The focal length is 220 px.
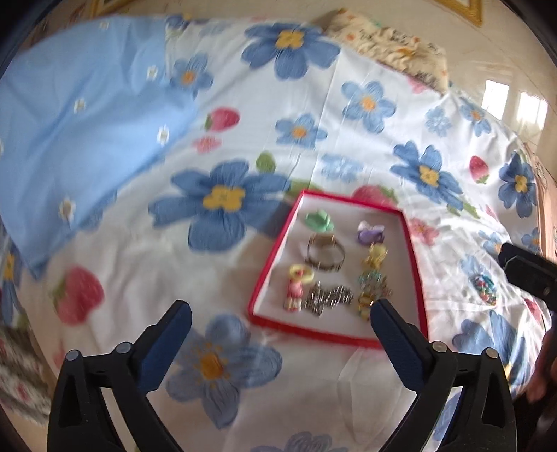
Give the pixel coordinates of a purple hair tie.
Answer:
(371, 232)

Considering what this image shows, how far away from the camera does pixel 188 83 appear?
58.4cm

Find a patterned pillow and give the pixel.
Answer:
(391,43)

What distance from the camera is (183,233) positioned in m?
0.345

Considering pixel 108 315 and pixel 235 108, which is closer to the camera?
pixel 108 315

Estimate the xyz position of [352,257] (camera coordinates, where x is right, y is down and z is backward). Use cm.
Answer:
(12.0, 5.1, -33.7)

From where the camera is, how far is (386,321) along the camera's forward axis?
0.285ft

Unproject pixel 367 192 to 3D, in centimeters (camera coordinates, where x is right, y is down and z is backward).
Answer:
(21.3, -8.3, -49.4)

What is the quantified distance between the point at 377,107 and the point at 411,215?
1.218ft

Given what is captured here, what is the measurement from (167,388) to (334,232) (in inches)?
13.99

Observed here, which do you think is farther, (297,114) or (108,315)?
(297,114)

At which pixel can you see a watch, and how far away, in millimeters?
(325, 253), 343 millimeters

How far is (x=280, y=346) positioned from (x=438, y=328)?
0.734ft

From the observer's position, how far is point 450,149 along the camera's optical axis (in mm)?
578

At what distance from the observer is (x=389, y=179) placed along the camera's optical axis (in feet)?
1.763

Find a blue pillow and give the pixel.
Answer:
(80, 128)

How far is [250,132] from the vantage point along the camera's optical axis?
2.008ft

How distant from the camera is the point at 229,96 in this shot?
1.972 ft

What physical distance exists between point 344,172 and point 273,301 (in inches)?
16.18

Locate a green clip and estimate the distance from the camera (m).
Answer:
(318, 220), 0.405 m

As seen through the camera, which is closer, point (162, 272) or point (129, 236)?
point (162, 272)

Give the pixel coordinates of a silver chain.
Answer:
(327, 297)

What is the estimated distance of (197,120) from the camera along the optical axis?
632 mm
